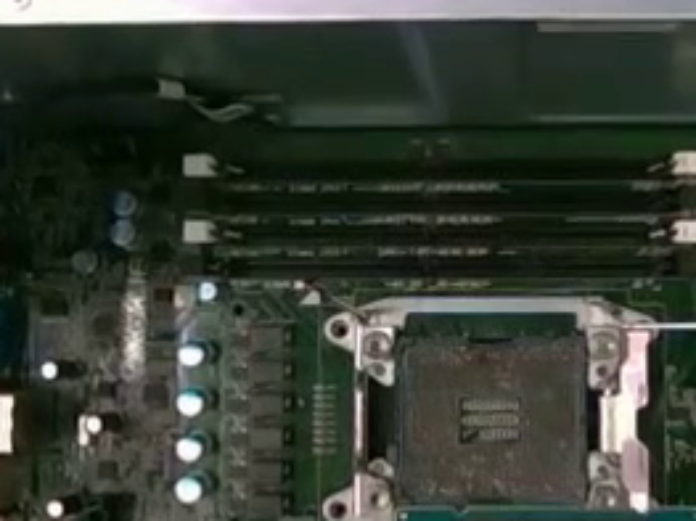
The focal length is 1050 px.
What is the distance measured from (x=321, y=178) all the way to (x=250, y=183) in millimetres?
22

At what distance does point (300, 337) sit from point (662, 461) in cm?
11.9

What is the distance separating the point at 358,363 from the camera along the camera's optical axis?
0.326 meters

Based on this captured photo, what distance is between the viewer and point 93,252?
345 millimetres

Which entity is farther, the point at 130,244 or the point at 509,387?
the point at 130,244

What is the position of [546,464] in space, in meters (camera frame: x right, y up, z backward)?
(0.060, -0.062, -0.315)

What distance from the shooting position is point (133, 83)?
0.954 feet

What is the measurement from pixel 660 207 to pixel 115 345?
0.576 ft

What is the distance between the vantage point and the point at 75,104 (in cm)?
30.0

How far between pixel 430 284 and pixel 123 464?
0.365ft

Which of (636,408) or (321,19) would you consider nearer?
(321,19)

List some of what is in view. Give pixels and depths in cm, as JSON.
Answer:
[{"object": "green motherboard", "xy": [72, 398], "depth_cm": 34.4}]

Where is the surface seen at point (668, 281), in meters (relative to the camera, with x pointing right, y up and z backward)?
(0.099, -0.007, -0.317)

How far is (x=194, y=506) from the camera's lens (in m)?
0.336

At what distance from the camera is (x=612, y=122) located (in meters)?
0.319

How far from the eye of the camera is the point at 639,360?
0.316 meters

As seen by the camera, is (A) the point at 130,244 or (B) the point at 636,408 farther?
(A) the point at 130,244

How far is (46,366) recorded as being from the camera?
13.21 inches
